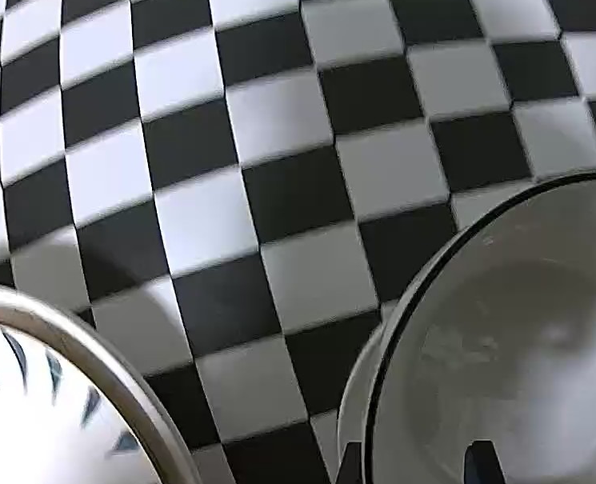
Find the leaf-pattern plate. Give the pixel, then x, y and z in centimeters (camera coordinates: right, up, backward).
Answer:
[13,465], at (-14.7, -9.7, -19.4)

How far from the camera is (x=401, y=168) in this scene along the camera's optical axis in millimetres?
220

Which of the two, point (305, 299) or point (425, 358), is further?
point (305, 299)

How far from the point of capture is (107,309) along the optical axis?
0.22m

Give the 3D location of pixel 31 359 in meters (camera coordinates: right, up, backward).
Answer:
(-0.118, -0.044, -0.186)

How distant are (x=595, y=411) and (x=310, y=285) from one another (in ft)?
0.42

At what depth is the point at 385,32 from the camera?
0.23 metres

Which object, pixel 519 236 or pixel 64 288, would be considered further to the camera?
pixel 64 288

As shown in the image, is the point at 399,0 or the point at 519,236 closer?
the point at 519,236

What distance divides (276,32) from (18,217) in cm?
15.9

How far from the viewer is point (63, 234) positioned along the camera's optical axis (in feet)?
0.74

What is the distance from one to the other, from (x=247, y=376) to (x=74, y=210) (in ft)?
0.39

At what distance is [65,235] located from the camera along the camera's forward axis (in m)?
0.23

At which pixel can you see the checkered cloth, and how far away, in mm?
(269, 104), 227 mm

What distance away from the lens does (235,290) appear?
218mm

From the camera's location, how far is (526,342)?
0.14 m

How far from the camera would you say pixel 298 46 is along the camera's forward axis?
23.1 cm

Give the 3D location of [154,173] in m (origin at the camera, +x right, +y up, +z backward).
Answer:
(-0.069, 0.034, -0.227)

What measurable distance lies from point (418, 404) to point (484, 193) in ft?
0.40
